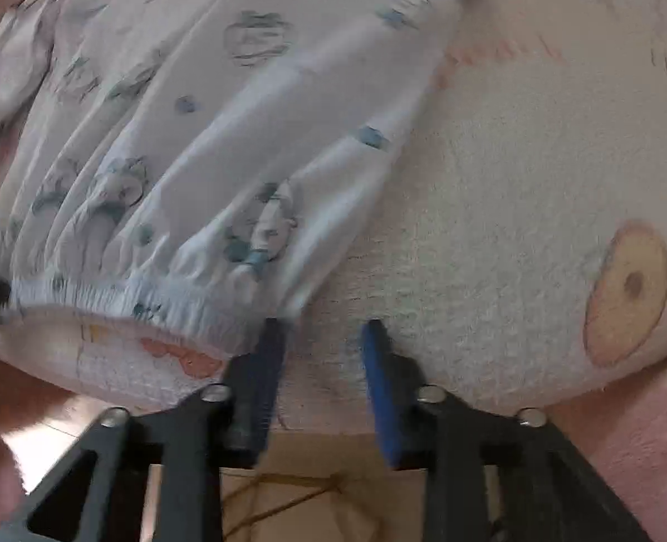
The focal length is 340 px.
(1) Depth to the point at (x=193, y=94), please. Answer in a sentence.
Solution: Looking through the camera, the point at (x=193, y=94) is about 135 millimeters away.
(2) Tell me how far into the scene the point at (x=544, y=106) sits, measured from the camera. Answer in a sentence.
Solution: The point at (x=544, y=106) has a depth from the camera of 135 millimeters.
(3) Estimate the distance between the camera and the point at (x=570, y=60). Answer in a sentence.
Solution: Along the camera's viewing axis, the point at (x=570, y=60) is 136 millimeters out.
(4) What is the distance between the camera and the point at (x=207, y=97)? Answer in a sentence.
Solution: The depth of the point at (x=207, y=97) is 135 millimeters.
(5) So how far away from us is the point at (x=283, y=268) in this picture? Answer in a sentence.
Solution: The camera's distance to the point at (x=283, y=268) comes out to 118 millimeters.
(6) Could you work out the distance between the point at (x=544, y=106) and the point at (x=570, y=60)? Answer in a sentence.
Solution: In the real scene, the point at (x=544, y=106) and the point at (x=570, y=60) are separated by 51 millimeters, point to point.
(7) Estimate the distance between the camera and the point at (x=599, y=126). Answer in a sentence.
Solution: The picture puts the point at (x=599, y=126) at a depth of 128 millimeters.
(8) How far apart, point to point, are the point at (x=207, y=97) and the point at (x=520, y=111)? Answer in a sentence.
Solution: distance from the point at (x=207, y=97) to the point at (x=520, y=111) is roughly 150 millimeters
